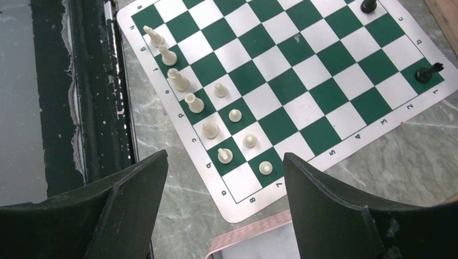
lateral correction for the black chessmen at (x=423, y=75) = right
forward fingertip travel left to the black chessmen at (x=423, y=75) (inches) = 5.9
lateral correction for the board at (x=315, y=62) (inches; use signs: + is right) = 4.4
TCP to the board along tool axis (inches) = 7.0
